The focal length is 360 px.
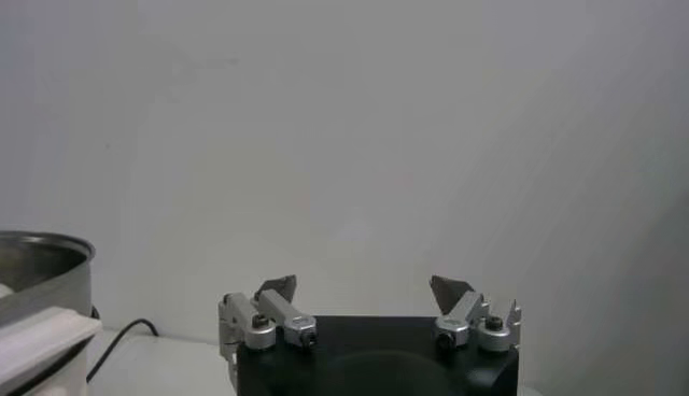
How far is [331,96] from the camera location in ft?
1.732

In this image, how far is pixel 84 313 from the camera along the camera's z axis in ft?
1.006

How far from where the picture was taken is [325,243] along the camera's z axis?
1.830 feet

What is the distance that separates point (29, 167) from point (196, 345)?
425mm

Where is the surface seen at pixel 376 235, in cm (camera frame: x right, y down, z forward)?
(4.2, 5.0, 54.5)

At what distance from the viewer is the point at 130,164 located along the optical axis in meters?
0.588

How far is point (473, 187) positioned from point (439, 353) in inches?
16.11

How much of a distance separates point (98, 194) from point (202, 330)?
29.3cm

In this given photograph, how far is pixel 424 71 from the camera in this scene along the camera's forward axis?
505 mm

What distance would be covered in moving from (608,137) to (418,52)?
285 mm

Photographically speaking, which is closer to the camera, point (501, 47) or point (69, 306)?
point (69, 306)

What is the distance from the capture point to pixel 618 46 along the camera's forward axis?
466 millimetres

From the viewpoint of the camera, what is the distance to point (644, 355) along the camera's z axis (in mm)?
512

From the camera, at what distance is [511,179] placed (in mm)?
508

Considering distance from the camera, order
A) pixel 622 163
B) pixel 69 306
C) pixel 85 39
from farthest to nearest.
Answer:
pixel 85 39, pixel 622 163, pixel 69 306

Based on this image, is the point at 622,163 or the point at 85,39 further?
the point at 85,39

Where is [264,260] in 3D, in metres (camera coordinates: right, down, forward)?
(-0.136, 0.095, 0.576)

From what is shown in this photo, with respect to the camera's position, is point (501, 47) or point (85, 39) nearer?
point (501, 47)

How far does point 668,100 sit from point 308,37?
495mm

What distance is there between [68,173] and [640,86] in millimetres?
883

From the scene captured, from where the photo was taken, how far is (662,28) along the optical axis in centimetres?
45.7

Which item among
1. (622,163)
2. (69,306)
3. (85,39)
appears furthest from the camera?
(85,39)

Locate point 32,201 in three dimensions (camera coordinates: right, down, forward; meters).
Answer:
(-0.556, -0.001, 0.623)
